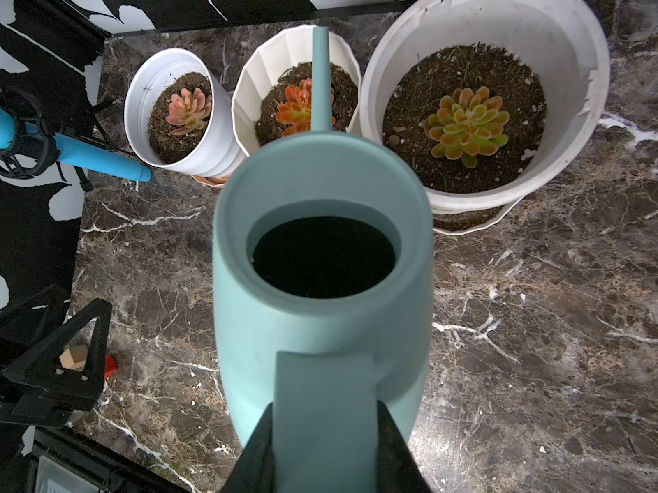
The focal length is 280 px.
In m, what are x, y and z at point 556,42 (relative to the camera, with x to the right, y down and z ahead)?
(0.171, -0.144, 0.217)

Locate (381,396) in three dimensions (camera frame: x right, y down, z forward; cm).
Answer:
(1.8, 4.7, 9.3)

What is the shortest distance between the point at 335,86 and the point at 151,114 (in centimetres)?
25.0

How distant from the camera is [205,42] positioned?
0.463 meters

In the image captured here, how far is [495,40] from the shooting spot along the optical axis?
253 mm

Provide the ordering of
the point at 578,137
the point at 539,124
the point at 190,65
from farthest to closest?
the point at 190,65
the point at 539,124
the point at 578,137

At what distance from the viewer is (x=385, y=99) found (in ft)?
0.892

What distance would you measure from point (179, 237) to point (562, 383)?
55.3cm

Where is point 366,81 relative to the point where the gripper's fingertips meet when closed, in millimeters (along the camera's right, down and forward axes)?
(33, -182, 144)

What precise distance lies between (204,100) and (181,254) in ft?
0.766

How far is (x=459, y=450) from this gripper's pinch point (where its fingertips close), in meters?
0.333

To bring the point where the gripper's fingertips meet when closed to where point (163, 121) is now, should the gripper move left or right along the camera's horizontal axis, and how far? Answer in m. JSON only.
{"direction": "left", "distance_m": 0.215}

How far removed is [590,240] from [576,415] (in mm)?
177

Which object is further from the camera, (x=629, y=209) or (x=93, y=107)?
(x=93, y=107)

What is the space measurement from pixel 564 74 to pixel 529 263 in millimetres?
180

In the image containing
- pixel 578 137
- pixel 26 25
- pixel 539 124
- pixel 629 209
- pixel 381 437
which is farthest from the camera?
pixel 26 25

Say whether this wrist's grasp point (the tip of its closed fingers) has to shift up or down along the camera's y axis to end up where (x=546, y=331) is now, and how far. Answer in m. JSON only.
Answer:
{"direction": "down", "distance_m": 0.036}

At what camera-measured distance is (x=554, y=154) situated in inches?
7.99

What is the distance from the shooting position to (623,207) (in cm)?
30.1

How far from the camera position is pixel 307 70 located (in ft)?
1.025

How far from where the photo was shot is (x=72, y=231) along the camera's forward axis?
54.5 cm

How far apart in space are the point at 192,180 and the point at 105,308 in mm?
254

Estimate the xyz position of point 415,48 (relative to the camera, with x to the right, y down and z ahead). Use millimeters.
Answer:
(79, -168, 258)

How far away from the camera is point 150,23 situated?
1.654 ft

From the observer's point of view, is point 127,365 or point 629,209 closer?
point 629,209

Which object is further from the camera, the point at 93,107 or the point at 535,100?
the point at 93,107

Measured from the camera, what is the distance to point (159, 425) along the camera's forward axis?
0.454 metres
